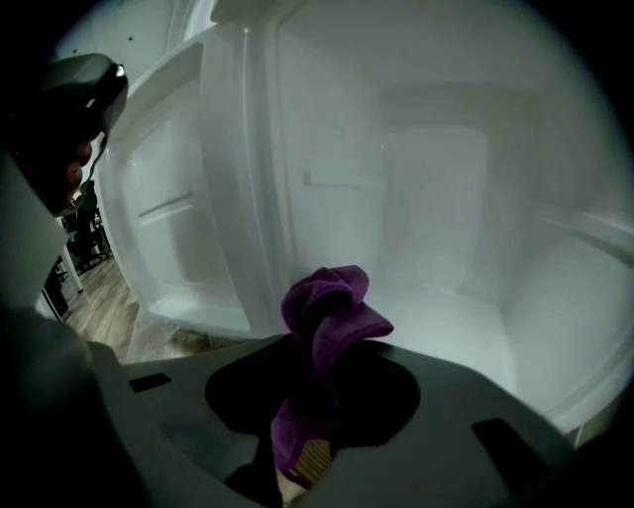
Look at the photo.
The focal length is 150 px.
estimated depth of the surface at column 354, row 342:
70mm.
camera range to the surface at column 441, row 263:
168mm.
closest to lens, the surface at column 346, row 318 or the surface at column 432, row 285:
The surface at column 346, row 318.
the surface at column 457, row 254 distance from viewpoint:
153mm.
more remote of the surface at column 183, row 192 and the surface at column 408, row 362:
The surface at column 183, row 192.
